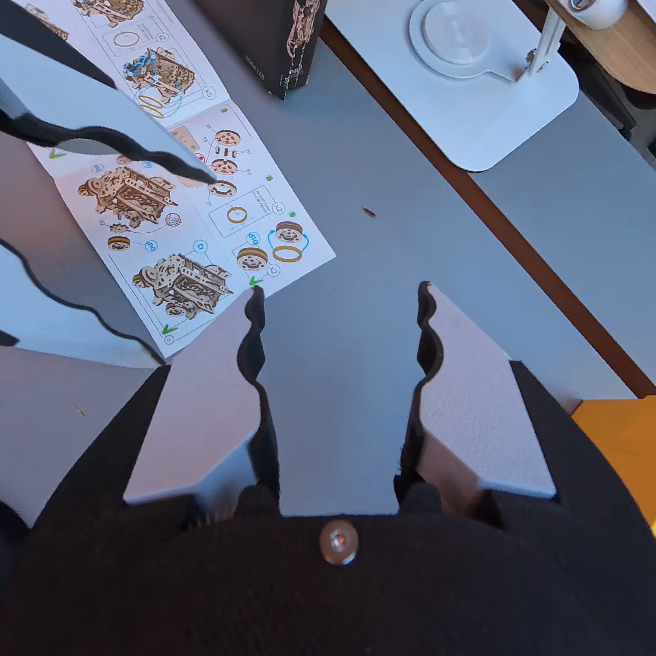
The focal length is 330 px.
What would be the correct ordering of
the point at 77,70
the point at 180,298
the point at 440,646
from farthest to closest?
the point at 180,298 > the point at 77,70 > the point at 440,646

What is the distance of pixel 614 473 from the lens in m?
0.062

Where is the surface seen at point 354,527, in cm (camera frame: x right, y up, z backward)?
(0.5, -3.1, -5.3)

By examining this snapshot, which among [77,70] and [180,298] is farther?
[180,298]

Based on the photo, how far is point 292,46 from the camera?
213 millimetres

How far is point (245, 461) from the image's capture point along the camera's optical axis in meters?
0.071

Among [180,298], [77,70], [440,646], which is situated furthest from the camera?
[180,298]

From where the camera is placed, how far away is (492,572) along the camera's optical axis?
0.047 metres

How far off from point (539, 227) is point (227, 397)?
0.980 feet

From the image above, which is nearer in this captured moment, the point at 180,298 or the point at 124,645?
the point at 124,645

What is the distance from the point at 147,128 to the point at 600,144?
0.374m

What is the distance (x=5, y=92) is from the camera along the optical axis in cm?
12.0

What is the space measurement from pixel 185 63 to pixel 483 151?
0.826 feet

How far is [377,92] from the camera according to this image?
0.272m

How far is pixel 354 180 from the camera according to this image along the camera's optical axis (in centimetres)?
25.9

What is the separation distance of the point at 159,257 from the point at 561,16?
271 millimetres

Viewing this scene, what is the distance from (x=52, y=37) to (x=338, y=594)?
0.198 meters

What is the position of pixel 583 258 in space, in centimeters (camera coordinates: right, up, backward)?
(22.3, 6.2, -27.0)

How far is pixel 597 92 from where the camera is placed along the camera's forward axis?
3.456ft

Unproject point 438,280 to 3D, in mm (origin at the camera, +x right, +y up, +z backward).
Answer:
(90, 39, -256)

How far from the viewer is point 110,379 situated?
0.227 m

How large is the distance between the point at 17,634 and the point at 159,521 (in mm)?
19
